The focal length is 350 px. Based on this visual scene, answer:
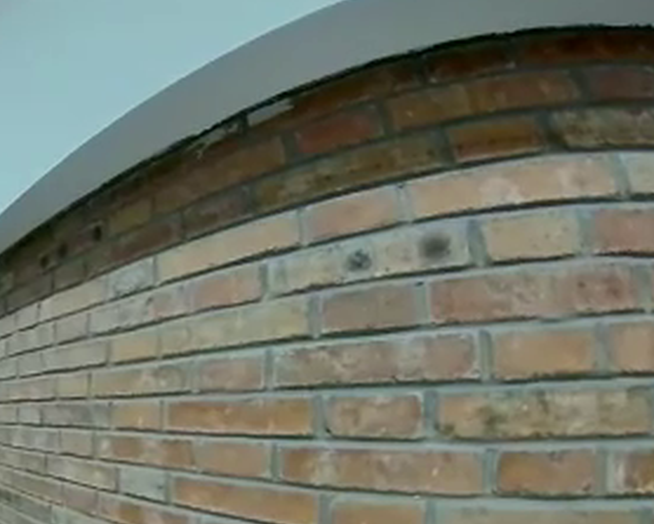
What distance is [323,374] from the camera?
402 millimetres

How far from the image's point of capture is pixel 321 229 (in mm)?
453

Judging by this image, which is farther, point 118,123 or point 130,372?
point 130,372

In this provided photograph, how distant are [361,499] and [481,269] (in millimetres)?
274

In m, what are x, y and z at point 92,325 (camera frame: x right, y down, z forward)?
(-0.401, 0.092, 0.526)

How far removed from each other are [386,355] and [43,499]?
2.441ft

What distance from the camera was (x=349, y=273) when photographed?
0.429 m

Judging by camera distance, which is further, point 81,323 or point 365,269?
point 81,323

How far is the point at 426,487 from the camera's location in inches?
13.36

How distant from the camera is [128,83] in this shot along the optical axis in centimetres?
42.1

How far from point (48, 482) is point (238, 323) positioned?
22.05 inches

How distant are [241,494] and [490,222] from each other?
42.9cm

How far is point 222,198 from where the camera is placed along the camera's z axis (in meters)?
0.506

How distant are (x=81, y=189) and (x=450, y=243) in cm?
55.1

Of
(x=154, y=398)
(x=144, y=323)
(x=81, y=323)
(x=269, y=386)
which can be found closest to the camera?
(x=269, y=386)

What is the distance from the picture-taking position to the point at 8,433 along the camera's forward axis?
0.539 meters

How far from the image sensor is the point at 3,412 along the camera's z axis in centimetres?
56.0

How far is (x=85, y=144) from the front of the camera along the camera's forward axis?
0.434 metres

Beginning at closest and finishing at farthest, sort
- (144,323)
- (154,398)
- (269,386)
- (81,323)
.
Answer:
(269,386) < (154,398) < (144,323) < (81,323)

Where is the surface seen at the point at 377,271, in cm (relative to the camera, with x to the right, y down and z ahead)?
(5.6, 1.0, 42.1)

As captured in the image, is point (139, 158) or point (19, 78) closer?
point (139, 158)

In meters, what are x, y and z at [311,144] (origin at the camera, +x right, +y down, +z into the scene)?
(-0.015, -0.151, 0.486)

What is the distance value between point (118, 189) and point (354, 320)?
0.471 metres
